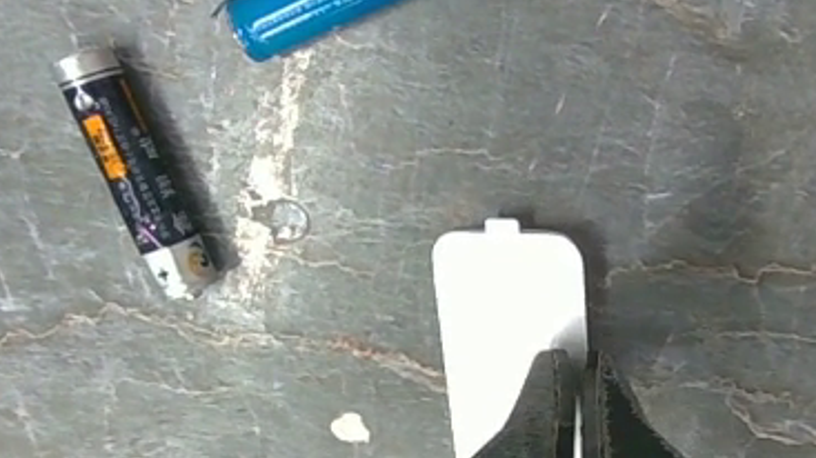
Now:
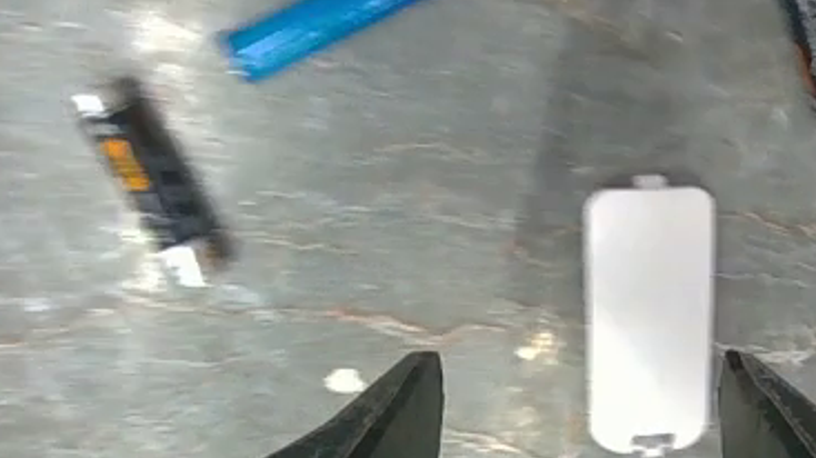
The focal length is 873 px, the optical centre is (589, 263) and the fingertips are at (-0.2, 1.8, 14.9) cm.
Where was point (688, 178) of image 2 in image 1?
[782, 218]
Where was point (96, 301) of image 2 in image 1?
[73, 305]
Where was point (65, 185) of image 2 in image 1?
[47, 168]
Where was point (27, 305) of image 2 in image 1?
out of view
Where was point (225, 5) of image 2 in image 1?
out of view
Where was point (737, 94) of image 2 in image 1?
out of view
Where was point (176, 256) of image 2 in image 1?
[163, 261]
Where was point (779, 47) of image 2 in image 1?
out of view
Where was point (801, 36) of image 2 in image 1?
out of view
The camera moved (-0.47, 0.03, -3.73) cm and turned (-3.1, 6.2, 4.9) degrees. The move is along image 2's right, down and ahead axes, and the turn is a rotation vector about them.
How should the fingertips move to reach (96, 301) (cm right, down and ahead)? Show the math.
Same point in image 1: (73, 305)
Lens distortion: small
Corrected for the turn = (73, 305) rotated by (3.1, -6.2, -4.9) degrees = (-58, 310)
Parallax in x = -58 − 96 = -154 px
Pixels from centre = -58 − 589 = -647 px
Depth = (focal length × move right − pixels from centre × move ahead) ÷ parallax = (873 × (-0.47) − (-647) × (-3.73)) ÷ (-154) = (-410.31 − 2413.31) ÷ (-154) = -2823.62 ÷ (-154) = 18.3 cm
Right of the camera ≈ -10.5 cm
Down from the camera ≈ 0.8 cm
From the fingertips = (right, down, depth) − fingertips = (-10.5, 0.8, 18.3) − (-0.2, 1.8, 14.9) = (-10.3, -1.0, 3.4) cm
Between the fingers? no
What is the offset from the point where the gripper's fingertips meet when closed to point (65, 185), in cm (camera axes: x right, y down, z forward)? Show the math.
Same point in image 1: (47, 168)
Lens distortion: small
Corrected for the turn = (47, 168) rotated by (3.1, -6.2, -4.9) degrees = (-107, 166)
Parallax in x = -107 − 65 = -172 px
Pixels from centre = -107 − 589 = -696 px
Depth = (focal length × move right − pixels from centre × move ahead) ÷ parallax = (873 × (-0.47) − (-696) × (-3.73)) ÷ (-172) = (-410.31 − 2596.08) ÷ (-172) = -3006.39 ÷ (-172) = 17.5 cm
Right of the camera = (x − centre x) × depth ÷ focal length = (65 − 589) × 17.5 ÷ 873 = -10.5 cm
Down from the camera = (y − centre y) × depth ÷ focal length = (185 − 263) × 17.5 ÷ 873 = -1.6 cm
From the fingertips = (right, down, depth) − fingertips = (-10.5, -1.6, 17.5) − (-0.2, 1.8, 14.9) = (-10.3, -3.4, 2.6) cm
Between the fingers? no
